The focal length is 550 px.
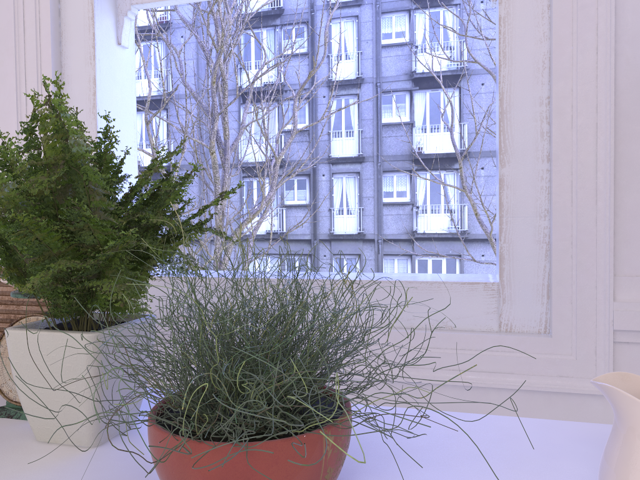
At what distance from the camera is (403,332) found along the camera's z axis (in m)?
1.24

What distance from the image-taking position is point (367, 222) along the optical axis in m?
4.64

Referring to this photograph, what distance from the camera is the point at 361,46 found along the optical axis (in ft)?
15.1

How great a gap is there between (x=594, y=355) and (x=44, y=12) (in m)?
1.58

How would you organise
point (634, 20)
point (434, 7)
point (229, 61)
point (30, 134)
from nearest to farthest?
1. point (30, 134)
2. point (634, 20)
3. point (229, 61)
4. point (434, 7)

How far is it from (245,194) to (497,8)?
3.86m

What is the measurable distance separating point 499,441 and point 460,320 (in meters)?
0.45

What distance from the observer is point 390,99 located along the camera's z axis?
4.55 metres

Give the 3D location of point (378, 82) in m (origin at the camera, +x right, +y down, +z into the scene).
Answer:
(0.48, -1.30, 4.57)

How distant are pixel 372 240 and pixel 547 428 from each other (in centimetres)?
379

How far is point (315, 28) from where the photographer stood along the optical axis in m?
4.70

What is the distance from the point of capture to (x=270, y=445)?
0.54m

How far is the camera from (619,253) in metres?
1.11

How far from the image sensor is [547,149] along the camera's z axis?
117cm

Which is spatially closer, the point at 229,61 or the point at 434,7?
the point at 229,61

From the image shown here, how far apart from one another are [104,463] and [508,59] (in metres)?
1.07

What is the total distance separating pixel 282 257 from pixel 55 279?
13.4 ft

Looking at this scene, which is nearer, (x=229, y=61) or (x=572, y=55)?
(x=572, y=55)

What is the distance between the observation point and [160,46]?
16.8 feet

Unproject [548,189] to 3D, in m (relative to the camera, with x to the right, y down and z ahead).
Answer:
(0.48, -0.11, 1.18)

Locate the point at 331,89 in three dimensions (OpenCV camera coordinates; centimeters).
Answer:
(10, -128, 469)

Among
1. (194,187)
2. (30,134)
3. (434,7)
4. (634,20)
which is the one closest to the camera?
(30,134)

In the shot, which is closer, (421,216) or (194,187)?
(421,216)
